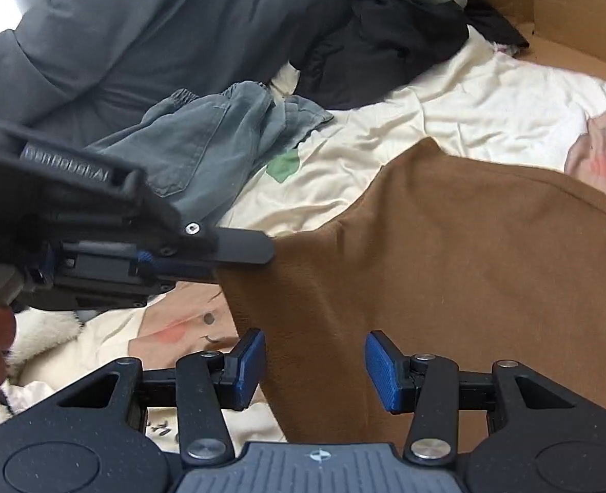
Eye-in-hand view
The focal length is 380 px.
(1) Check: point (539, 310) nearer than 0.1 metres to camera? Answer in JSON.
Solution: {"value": false}
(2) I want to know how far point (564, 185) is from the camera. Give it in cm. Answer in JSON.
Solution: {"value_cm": 30.4}
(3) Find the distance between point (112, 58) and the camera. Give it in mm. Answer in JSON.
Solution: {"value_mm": 510}
